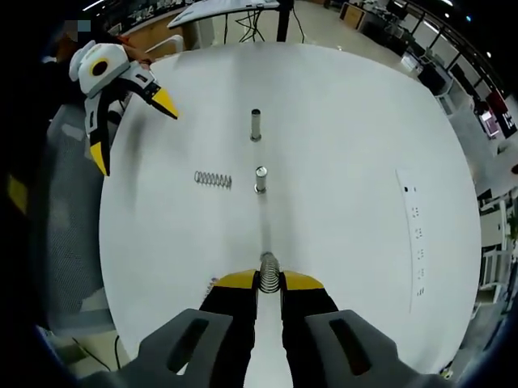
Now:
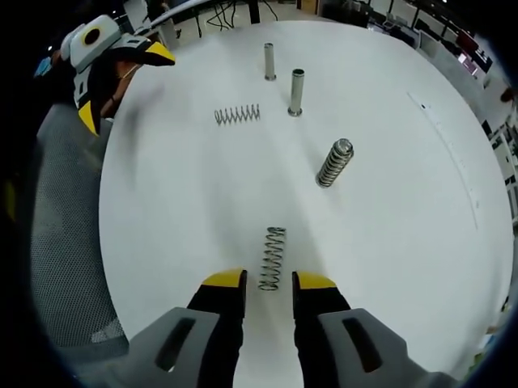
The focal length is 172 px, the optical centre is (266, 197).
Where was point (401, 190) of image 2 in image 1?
[326, 274]
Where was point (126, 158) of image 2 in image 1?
[127, 178]
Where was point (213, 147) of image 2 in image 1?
[192, 202]
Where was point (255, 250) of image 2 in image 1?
[204, 284]
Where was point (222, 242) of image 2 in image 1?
[186, 273]
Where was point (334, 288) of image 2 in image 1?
on the gripper
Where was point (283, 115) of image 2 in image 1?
[252, 187]
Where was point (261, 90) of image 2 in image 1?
[244, 151]
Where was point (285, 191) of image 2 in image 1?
[231, 255]
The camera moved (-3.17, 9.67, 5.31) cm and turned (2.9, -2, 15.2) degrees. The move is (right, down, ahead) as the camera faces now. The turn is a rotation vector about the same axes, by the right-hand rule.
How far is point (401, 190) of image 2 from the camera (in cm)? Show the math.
In image 1: (326, 274)
Lens distortion: too large to triangulate
Estimated depth ≈ 14.5 cm
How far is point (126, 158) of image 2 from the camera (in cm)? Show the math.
In image 1: (127, 178)
Lens distortion: too large to triangulate
Estimated depth ≈ 18.1 cm
